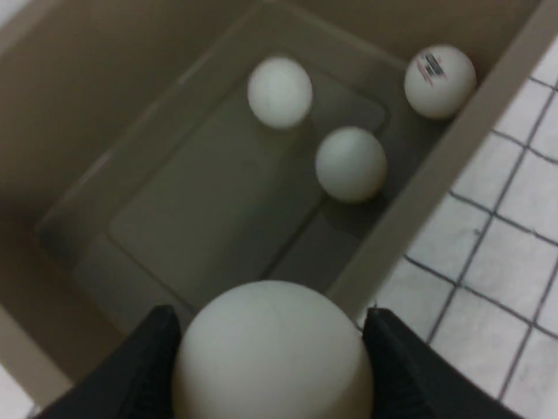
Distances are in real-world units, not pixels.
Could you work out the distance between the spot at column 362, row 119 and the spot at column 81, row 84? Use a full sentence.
Going straight from the spot at column 362, row 119 to the spot at column 81, row 84 covers 175 mm.

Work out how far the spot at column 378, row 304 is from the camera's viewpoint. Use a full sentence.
The distance between the lens and the spot at column 378, row 304 is 291 mm.

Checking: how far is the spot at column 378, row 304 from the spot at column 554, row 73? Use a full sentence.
The spot at column 378, row 304 and the spot at column 554, row 73 sit about 195 mm from each other.

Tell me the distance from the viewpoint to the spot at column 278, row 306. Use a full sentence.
As far as I can tell, the spot at column 278, row 306 is 100 mm from the camera.

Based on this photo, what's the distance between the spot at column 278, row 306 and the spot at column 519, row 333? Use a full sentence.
The spot at column 519, row 333 lies at a distance from the spot at column 278, row 306 of about 221 mm.

